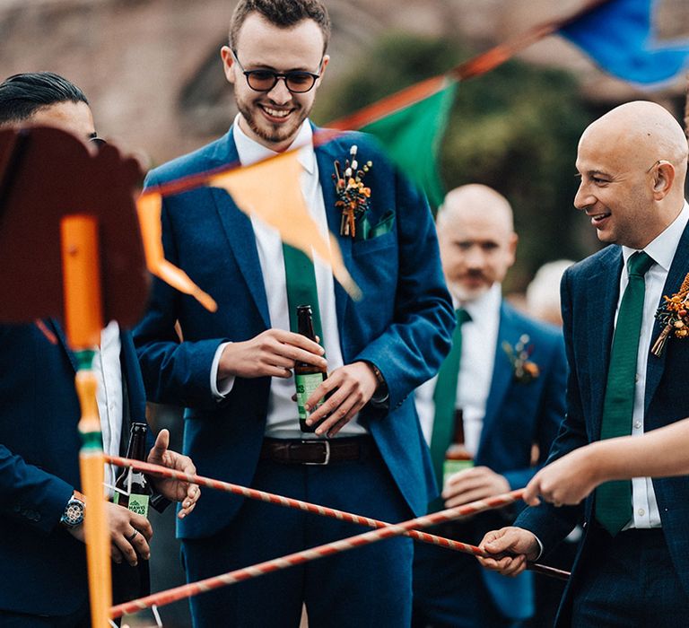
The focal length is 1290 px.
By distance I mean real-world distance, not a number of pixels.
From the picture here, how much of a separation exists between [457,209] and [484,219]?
167 millimetres

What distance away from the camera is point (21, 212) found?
9.34ft

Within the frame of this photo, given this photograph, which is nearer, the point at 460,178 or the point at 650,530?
the point at 650,530

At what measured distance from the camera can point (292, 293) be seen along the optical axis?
414 centimetres

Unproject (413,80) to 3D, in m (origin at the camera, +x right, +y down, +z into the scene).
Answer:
(1.08, -3.68, 20.27)

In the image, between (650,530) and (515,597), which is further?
(515,597)

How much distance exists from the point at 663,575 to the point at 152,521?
4109 millimetres

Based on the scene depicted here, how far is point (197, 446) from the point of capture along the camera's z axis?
13.8ft

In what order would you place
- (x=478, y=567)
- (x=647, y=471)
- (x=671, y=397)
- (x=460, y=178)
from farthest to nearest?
(x=460, y=178) > (x=478, y=567) > (x=671, y=397) > (x=647, y=471)

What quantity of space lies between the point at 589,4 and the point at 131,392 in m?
1.75

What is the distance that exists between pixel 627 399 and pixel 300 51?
4.75 feet

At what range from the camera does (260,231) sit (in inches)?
165

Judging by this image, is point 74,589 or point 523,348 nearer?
point 74,589

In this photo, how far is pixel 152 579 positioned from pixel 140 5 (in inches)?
739

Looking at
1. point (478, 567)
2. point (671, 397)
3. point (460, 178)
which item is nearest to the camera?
point (671, 397)

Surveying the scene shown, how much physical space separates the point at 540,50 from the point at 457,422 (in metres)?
15.3

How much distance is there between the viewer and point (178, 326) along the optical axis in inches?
172

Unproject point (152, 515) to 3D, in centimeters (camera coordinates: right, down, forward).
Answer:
(-109, 114, 728)

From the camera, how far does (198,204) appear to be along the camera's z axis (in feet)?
13.9

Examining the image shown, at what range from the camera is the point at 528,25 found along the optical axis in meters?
21.4

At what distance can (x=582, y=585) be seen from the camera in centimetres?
385

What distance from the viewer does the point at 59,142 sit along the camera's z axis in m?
2.81

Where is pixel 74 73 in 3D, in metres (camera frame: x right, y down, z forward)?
(-5.12, -4.57, 24.44)
